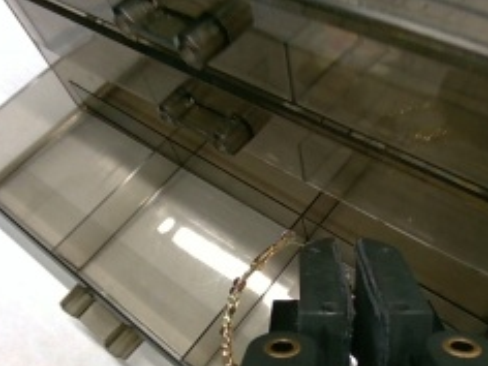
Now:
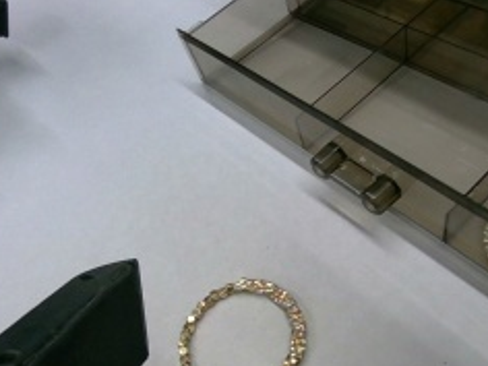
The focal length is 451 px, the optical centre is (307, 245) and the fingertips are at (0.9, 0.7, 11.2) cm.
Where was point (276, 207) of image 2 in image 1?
[42, 343]
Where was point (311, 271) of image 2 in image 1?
out of view
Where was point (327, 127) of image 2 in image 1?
[67, 273]
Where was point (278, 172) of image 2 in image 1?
[48, 299]
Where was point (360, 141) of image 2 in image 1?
[97, 294]
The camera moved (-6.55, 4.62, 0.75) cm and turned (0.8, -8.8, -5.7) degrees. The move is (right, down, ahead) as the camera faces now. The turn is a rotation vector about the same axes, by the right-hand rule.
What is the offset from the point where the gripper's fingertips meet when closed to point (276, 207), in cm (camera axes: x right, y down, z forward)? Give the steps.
In image 1: (42, 343)
Lens distortion: small
Corrected for the turn = (42, 343) rotated by (-0.8, 8.8, 5.7) degrees = (120, 320)
Disparity in x = 120 − 276 = -156 px
Pixels from centre = 120 − 307 = -187 px
Depth = (focal length × move right − pixels from centre × move ahead) / disparity = (451 × (-6.55) − (-187) × 0.75) / (-156) = (-2954.05 − (-140.25)) / (-156) = -2813.8 / (-156) = 18.0 cm
Right of the camera = (x − centre x) × depth / focal length = (276 − 307) × 18.0 / 451 = -1.2 cm
Down from the camera = (y − centre y) × depth / focal length = (207 − 245) × 18.0 / 451 = -1.5 cm
Offset = (right, down, depth) − fingertips = (-1.2, -1.5, 18.0) − (0.9, 0.7, 11.2) = (-2.1, -2.2, 6.8) cm
Is that point where the fingertips would close? no
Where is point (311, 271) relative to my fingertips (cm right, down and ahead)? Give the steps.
In image 1: out of view, so can't triangulate
Estimated depth ≈ 16.0 cm
Right of the camera = (x − centre x) × depth / focal length = (311 − 307) × 16.0 / 451 = 0.1 cm
Down from the camera = (y − centre y) × depth / focal length = (271 − 245) × 16.0 / 451 = 0.9 cm
Offset = (right, down, depth) − fingertips = (0.1, 0.9, 16.0) − (0.9, 0.7, 11.2) = (-0.8, 0.2, 4.8) cm
Is that point where the fingertips would close? no
